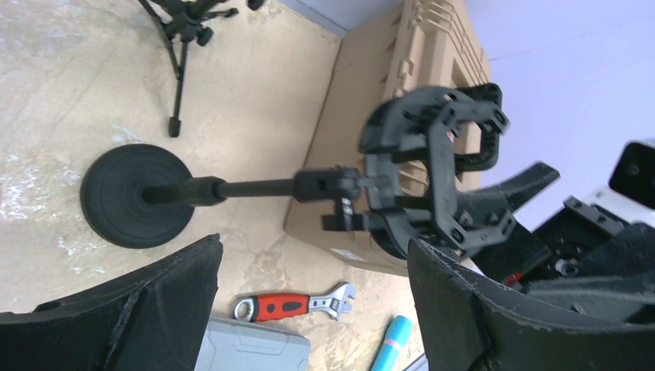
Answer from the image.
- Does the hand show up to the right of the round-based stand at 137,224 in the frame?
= yes
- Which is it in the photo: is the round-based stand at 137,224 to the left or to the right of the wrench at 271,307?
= left
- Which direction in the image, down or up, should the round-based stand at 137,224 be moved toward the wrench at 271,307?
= down
